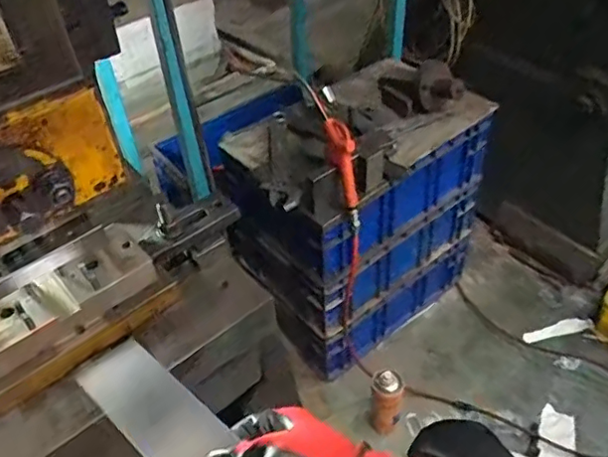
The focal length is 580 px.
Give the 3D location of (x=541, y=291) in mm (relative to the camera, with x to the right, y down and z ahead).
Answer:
(604, 160, 1470)

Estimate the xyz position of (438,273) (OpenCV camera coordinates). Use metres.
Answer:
(0.326, 0.109, 1.402)

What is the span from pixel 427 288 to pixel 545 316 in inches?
12.25

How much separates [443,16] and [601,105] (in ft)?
1.519

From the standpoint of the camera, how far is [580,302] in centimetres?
141.3

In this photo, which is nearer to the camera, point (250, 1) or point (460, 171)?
point (460, 171)

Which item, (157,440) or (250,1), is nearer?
(157,440)

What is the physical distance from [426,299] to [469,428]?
0.803 m

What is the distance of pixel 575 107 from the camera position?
1267 millimetres

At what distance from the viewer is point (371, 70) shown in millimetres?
1312

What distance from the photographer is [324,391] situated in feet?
4.368

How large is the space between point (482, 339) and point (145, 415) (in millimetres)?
1049

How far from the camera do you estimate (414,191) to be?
3.768 ft

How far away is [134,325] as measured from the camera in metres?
0.605

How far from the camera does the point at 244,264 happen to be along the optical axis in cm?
143.4

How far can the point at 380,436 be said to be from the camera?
1294 millimetres

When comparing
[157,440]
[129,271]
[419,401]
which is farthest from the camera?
[419,401]

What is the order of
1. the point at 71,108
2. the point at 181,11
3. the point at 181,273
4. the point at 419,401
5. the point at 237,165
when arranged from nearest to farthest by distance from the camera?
1. the point at 71,108
2. the point at 181,273
3. the point at 237,165
4. the point at 419,401
5. the point at 181,11

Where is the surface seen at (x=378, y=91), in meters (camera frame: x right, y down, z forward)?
(0.163, -0.301, 1.279)

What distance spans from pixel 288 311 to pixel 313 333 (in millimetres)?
73

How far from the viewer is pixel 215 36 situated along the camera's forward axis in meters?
2.144

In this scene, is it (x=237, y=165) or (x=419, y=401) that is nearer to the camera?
(x=237, y=165)

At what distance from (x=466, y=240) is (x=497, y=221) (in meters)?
0.259
